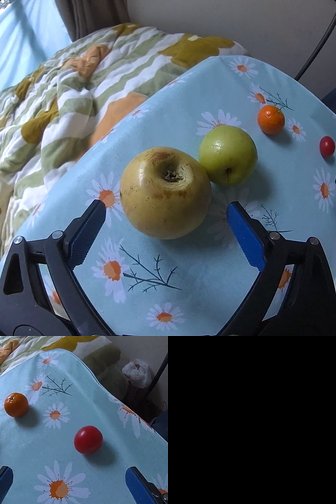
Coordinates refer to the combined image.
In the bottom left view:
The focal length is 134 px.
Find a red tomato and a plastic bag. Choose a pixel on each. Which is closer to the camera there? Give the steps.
Red tomato: pixel (88, 439), depth ≈ 14.1 cm
Plastic bag: pixel (138, 372), depth ≈ 53.5 cm
Depths: 14.1 < 53.5
Closer: red tomato
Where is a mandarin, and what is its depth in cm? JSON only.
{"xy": [15, 404], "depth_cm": 17.7}
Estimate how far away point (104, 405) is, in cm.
15.6
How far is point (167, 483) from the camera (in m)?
0.09
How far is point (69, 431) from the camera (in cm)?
17.5
